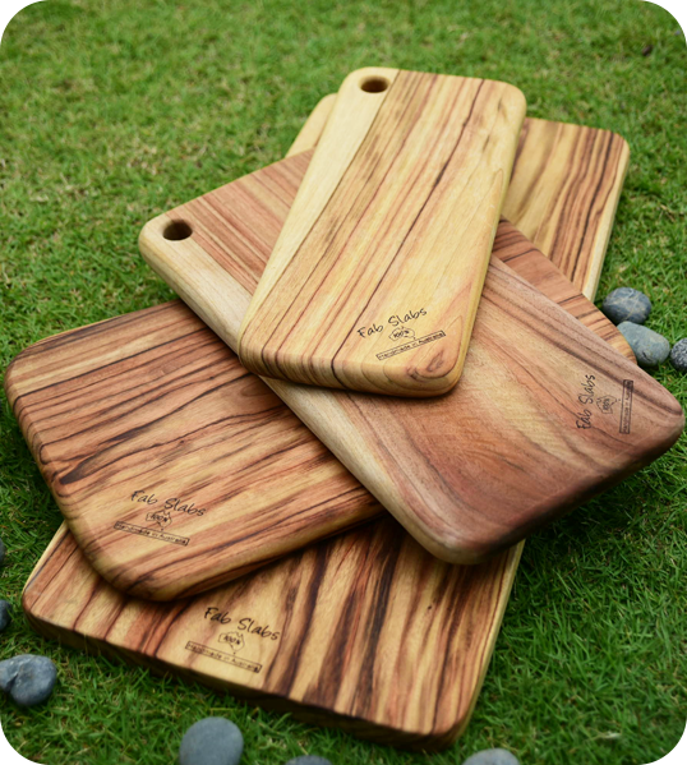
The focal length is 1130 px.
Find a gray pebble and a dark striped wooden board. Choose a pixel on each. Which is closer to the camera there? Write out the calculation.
Gray pebble: at (645, 344), depth ≈ 79.0 cm
Dark striped wooden board: at (459, 433), depth ≈ 66.6 cm
Compare the depths: 66.6 < 79.0
Closer: dark striped wooden board
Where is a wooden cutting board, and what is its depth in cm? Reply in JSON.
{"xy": [356, 618], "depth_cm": 65.7}
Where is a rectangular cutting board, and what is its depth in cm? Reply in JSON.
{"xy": [377, 714], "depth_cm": 62.6}
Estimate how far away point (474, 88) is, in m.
0.829
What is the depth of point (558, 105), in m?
0.993
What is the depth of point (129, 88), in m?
1.031
